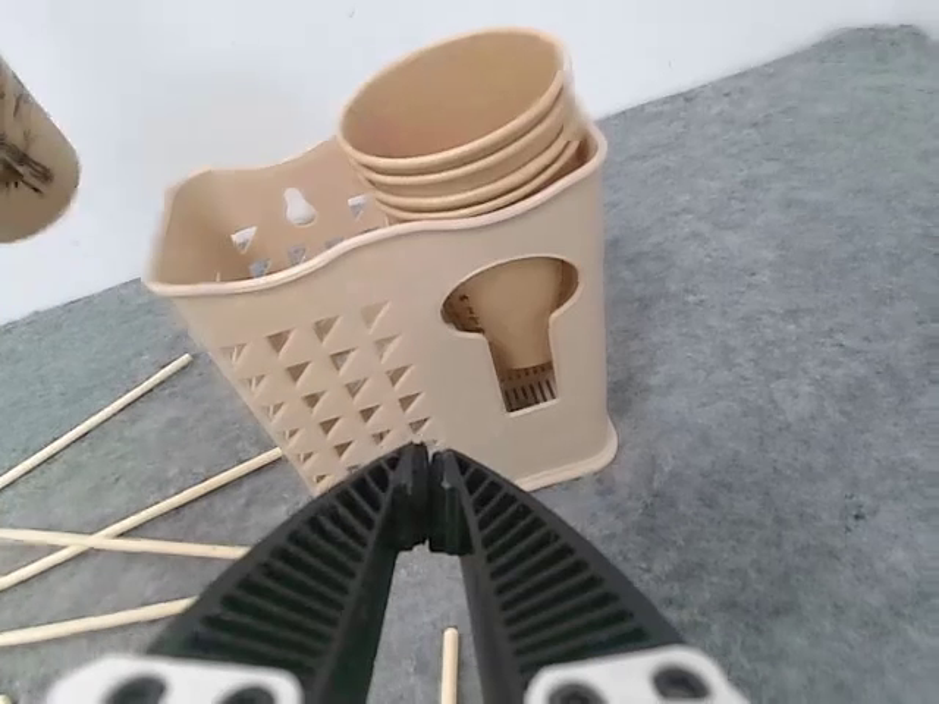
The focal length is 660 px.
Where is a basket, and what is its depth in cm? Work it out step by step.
Location: (382, 368)
Endpoints: (185, 320), (603, 305)
Span in pixels = sqrt((603 - 185)**2 + (320 - 305)**2) = 418 px
True span ~ 14.2 cm
Distance from the camera = focal length * true span / span in pixels = 660 * 14.2 / 418 = 22.4 cm
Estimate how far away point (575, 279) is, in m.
0.23
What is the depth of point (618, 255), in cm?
40.8
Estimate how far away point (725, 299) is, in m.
0.36
